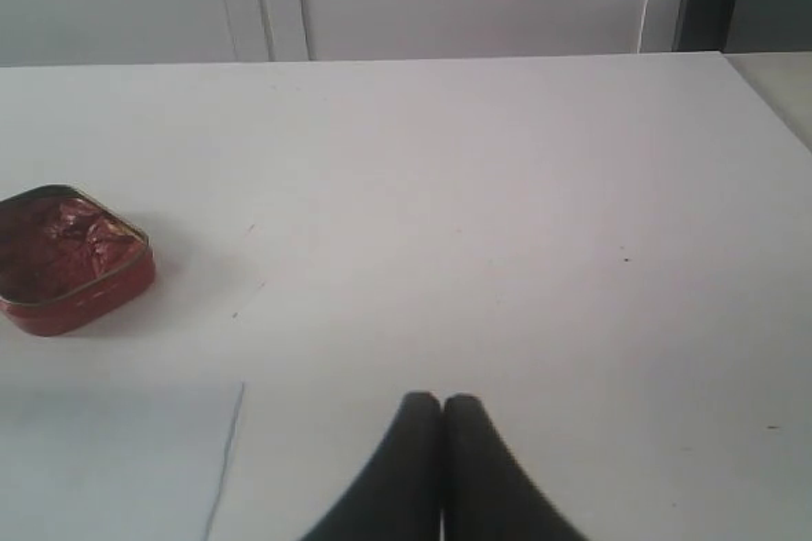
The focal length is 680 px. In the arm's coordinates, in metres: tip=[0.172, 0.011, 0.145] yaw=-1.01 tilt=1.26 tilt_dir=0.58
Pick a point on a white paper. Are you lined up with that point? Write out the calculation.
White paper: pixel (97, 496)
Where the gripper would land if lowered vertically: below the image
Gap right in the image ≈ -0.155 m
Gap up in the image ≈ 0.097 m
Image right, in the arm's axes = (cos(yaw), sin(yaw)) = (cos(-1.01), sin(-1.01)) = (0.532, -0.847)
Image up, in the arm's axes = (-sin(yaw), cos(yaw)) = (0.847, 0.532)
Move = gap right * image right + gap up * image up = -0.155 * (0.532, -0.847) + 0.097 * (0.847, 0.532) = (0.000, 0.183) m
Goal = tip + move = (0.172, 0.011) + (0.000, 0.183) = (0.172, 0.194) m
Length of the move = sqrt(0.000^2 + 0.183^2) = 0.183 m
Lined up (within 0.02 m)? 0.183 >= 0.02, so no
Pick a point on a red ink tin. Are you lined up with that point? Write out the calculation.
Red ink tin: pixel (65, 258)
Where the gripper would land if lowered vertically: below the image
Gap right in the image ≈ -0.230 m
Gap up in the image ≈ 0.253 m
Image right, in the arm's axes = (cos(yaw), sin(yaw)) = (cos(-1.01), sin(-1.01)) = (0.532, -0.847)
Image up, in the arm's axes = (-sin(yaw), cos(yaw)) = (0.847, 0.532)
Move = gap right * image right + gap up * image up = -0.230 * (0.532, -0.847) + 0.253 * (0.847, 0.532) = (0.092, 0.329) m
Goal = tip + move = (0.172, 0.011) + (0.092, 0.329) = (0.264, 0.340) m
Length of the move = sqrt(0.092^2 + 0.329^2) = 0.342 m
Lined up (within 0.02 m)? 0.342 >= 0.02, so no
